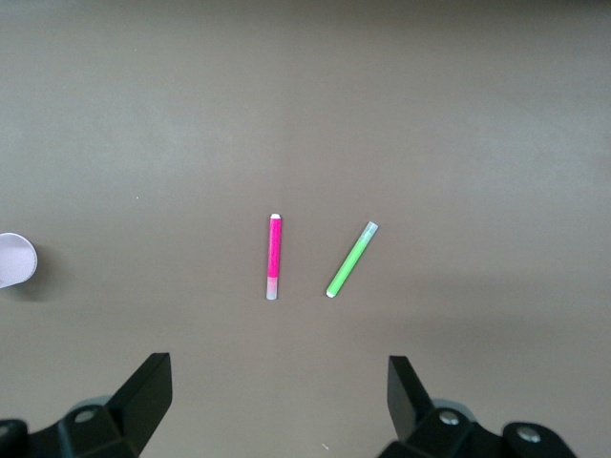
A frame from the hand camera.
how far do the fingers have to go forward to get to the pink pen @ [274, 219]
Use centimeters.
40.1 cm
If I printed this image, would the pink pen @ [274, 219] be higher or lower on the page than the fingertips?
Higher
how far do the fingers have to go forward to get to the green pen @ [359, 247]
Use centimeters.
39.9 cm
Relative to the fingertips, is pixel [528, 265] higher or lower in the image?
Higher
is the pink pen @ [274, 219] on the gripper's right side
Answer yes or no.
No
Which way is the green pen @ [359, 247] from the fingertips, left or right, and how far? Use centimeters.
Right: 9.3 cm
